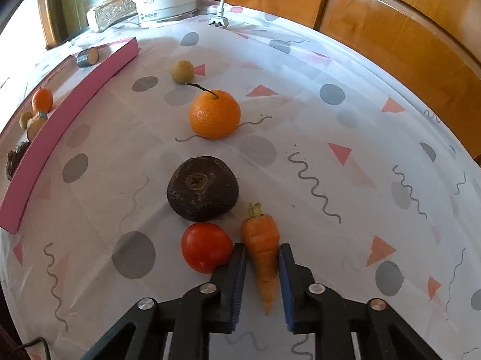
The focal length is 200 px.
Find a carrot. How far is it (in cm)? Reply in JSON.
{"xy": [263, 246], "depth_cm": 11.2}
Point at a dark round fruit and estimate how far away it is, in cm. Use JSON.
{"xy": [202, 188], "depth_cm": 11.6}
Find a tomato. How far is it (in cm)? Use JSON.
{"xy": [206, 250], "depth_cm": 10.2}
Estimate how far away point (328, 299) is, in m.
0.068
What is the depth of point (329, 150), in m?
0.176
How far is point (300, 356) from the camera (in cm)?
9.8
